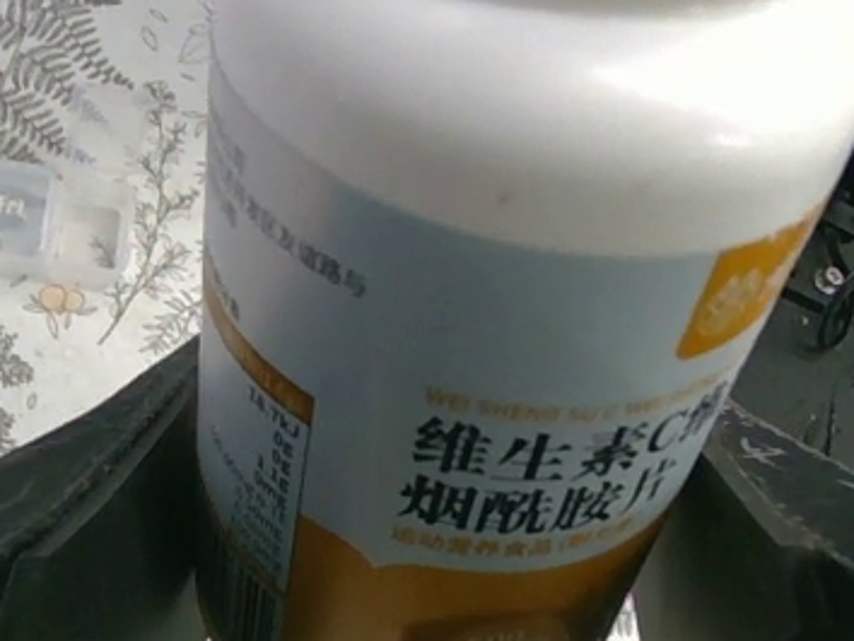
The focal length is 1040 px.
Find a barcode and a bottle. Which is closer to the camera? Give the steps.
Barcode: pixel (244, 601), depth ≈ 10.7 cm
Bottle: pixel (544, 90), depth ≈ 6.6 cm
Comparison: 6.6 < 10.7
Closer: bottle
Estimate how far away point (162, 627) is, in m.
0.105
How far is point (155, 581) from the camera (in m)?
0.102
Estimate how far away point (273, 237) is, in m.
0.078
